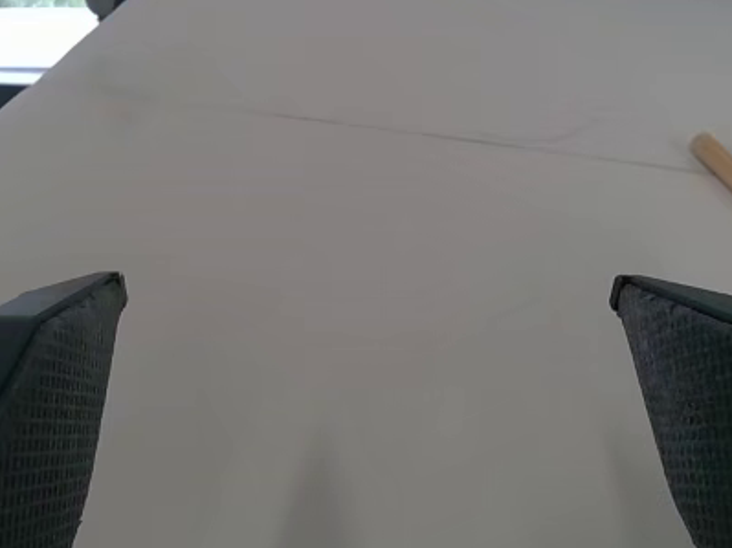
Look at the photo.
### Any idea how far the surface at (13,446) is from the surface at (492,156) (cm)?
25

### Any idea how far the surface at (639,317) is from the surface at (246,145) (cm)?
23

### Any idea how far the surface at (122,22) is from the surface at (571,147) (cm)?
26

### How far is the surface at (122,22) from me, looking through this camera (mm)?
399

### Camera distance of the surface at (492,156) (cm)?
29

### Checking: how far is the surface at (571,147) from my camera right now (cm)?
30

